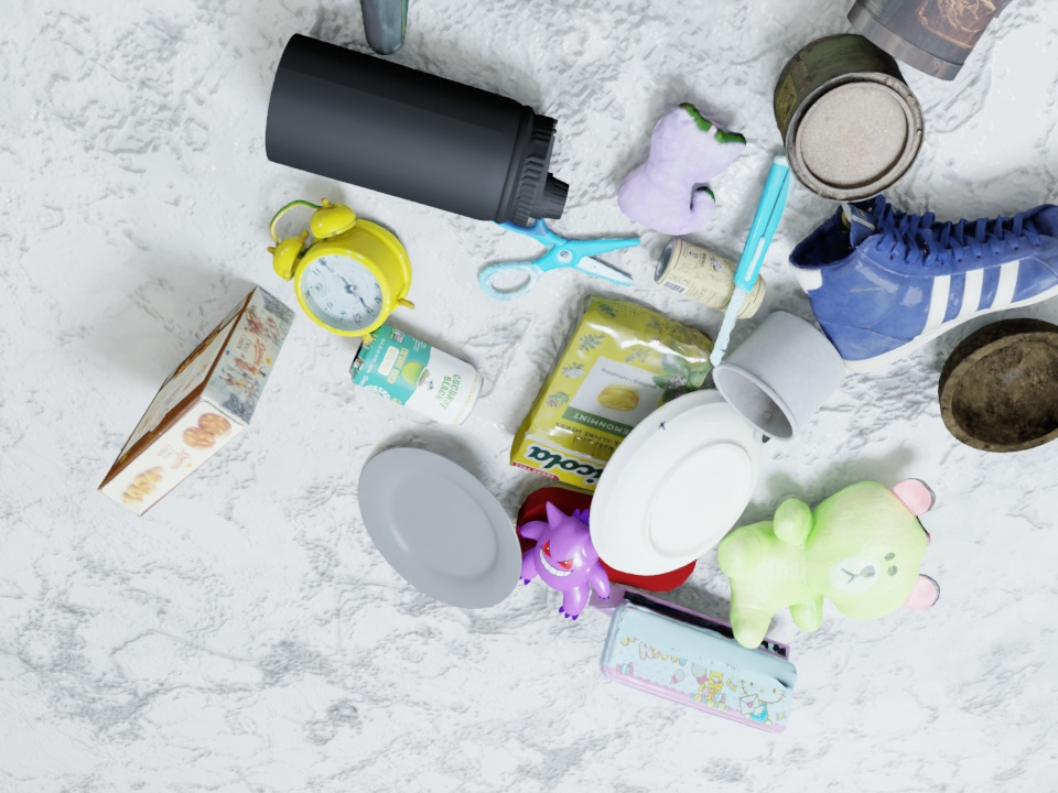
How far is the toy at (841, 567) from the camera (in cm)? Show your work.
Edge pixels: (716, 552), (934, 502)
Actual size across the line of sight ≈ 20.7 cm
Size in pixels = √((934 - 716)² + (552 - 502)²) = 224 px
Focal length ≈ 1010 px
Distance from the camera = focal length · actual size / size in pixels = 1010 · 20.7 / 224 = 93.3 cm
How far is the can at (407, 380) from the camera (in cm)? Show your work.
Edge pixels: (358, 349), (475, 402)
Actual size across the line of sight ≈ 10.6 cm
Size in pixels = √((475 - 358)² + (402 - 349)²) = 128 px
Distance from the camera = focal length · actual size / size in pixels = 1010 · 10.6 / 128 = 83.6 cm
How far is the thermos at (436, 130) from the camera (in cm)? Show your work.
Edge pixels: (269, 101), (568, 187)
Actual size across the line of sight ≈ 21.2 cm
Size in pixels = √((568 - 269)² + (187 - 101)²) = 311 px
Distance from the camera = focal length · actual size / size in pixels = 1010 · 21.2 / 311 = 68.8 cm
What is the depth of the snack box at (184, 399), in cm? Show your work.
Edge pixels: (292, 309), (116, 501)
Actual size across the line of sight ≈ 20.6 cm
Size in pixels = √((292 - 116)² + (501 - 309)²) = 260 px
Distance from the camera = focal length · actual size / size in pixels = 1010 · 20.6 / 260 = 80.0 cm
